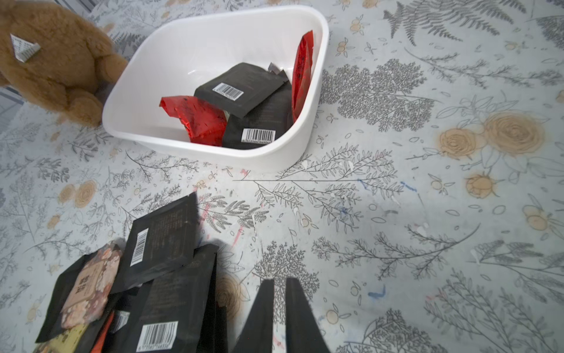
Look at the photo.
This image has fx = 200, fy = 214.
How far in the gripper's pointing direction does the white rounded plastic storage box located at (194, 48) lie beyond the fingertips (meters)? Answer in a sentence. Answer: Ignoring sideways offset, the white rounded plastic storage box located at (194, 48) is ahead of the fingertips along the tool axis by 0.259 m.
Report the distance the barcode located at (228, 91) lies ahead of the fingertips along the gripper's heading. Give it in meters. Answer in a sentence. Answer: In the gripper's forward direction, the gap from the tips to the barcode located at (228, 91) measures 0.180 m.
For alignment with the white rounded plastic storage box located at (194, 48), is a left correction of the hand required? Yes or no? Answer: yes
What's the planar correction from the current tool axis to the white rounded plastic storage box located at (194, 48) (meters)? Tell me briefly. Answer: Shift 0.121 m to the left and 0.114 m up.
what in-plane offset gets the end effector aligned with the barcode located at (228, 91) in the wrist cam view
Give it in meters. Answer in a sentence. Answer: Lining up the fingers on the barcode located at (228, 91) means moving them 0.061 m to the left and 0.068 m up.
